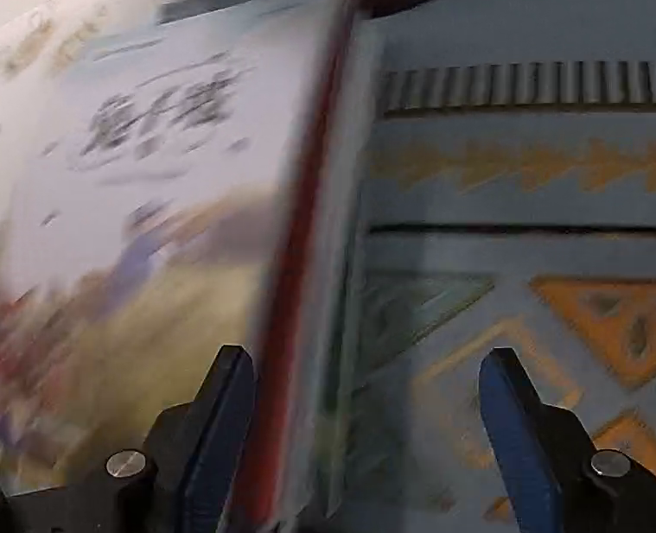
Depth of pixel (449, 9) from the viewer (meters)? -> about 0.263 meters
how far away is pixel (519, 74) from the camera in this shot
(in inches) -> about 9.0 inches
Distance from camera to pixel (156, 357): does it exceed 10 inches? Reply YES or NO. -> NO
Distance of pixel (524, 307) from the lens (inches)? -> about 7.6 inches
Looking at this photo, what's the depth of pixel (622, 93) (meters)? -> about 0.204 meters
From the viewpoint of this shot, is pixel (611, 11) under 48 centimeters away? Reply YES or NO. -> YES
